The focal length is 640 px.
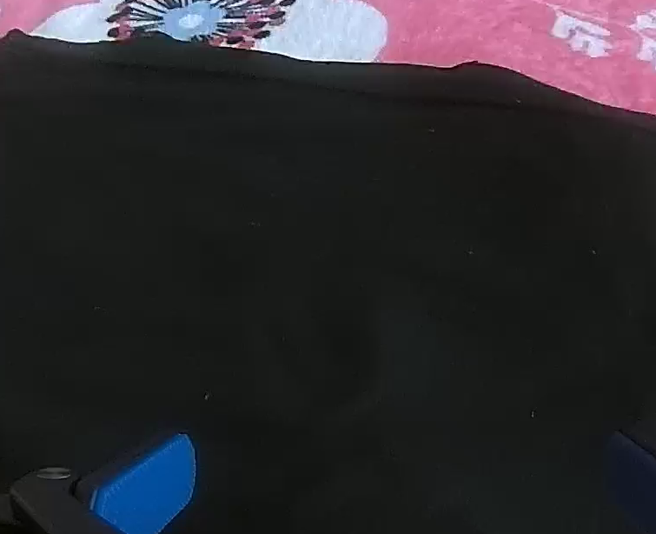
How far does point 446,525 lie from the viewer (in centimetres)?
18.4

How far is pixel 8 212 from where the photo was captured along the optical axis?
11.42 inches

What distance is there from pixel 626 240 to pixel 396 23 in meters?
0.198

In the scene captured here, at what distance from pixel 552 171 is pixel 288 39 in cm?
18.0

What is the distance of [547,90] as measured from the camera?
0.295 metres

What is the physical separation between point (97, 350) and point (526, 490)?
16.4cm

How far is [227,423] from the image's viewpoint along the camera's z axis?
0.706 feet

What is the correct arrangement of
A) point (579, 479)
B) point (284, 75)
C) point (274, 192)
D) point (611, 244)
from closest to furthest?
1. point (579, 479)
2. point (611, 244)
3. point (274, 192)
4. point (284, 75)

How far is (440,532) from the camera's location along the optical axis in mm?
183

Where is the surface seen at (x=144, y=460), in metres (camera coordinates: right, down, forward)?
(-0.031, 0.032, 0.102)

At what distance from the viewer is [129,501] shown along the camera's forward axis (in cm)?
9.4

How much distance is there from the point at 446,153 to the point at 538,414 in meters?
0.126

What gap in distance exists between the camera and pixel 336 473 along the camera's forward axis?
0.199 metres

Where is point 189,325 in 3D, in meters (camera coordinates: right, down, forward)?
(-0.052, 0.022, 0.241)

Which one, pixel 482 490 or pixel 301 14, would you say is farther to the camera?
pixel 301 14

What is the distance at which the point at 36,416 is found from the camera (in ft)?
0.736

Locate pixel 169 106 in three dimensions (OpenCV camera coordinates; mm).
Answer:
(-83, -83, 323)

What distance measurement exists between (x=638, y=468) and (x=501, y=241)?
15.0 centimetres

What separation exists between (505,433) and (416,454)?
0.030 m

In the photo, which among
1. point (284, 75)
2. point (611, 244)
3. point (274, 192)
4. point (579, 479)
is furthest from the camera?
point (284, 75)

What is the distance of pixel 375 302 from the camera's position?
0.237m

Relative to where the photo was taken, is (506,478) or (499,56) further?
(499,56)

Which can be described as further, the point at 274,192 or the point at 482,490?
the point at 274,192
